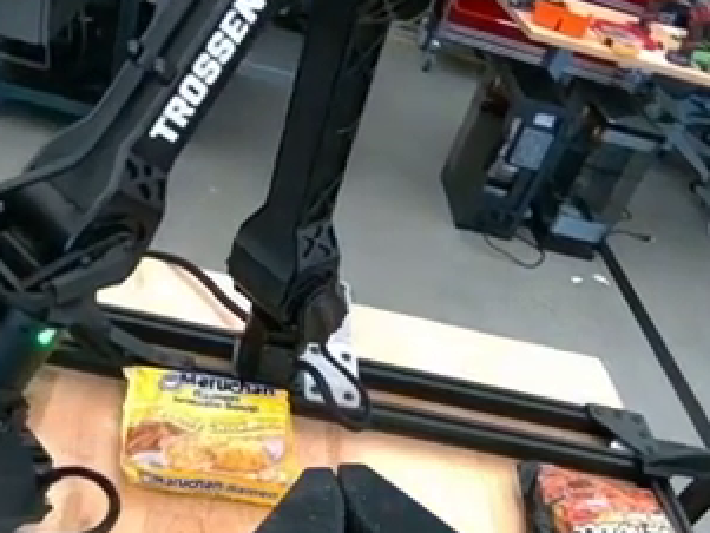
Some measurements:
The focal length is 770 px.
Is the yellow Maruchan noodle packet more than 0.05 m wide from edge to edge? Answer in JSON.
=> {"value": true}
Move the yellow Maruchan noodle packet, not the camera: which way, horizontally, gets it centred in the image? Answer in JSON.
=> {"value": "right"}
